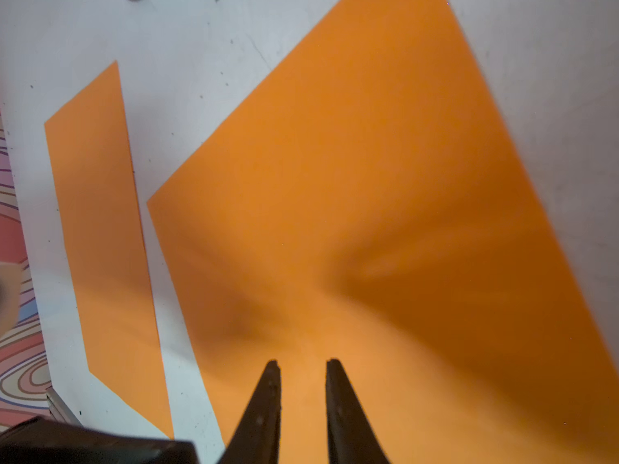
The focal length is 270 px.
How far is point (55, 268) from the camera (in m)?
0.384
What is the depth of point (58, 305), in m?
0.404
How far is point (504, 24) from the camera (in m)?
0.079
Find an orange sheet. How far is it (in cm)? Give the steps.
Pixel: (86, 129)
Edge pixels: (80, 91), (128, 404)
Apparent size = √((128 - 80)² + (404 - 91)²) = 317 px
Real size ≈ 29.7 cm
Depth = focal length · real size / apparent size = 270 · 29.7 / 317 = 25.3 cm
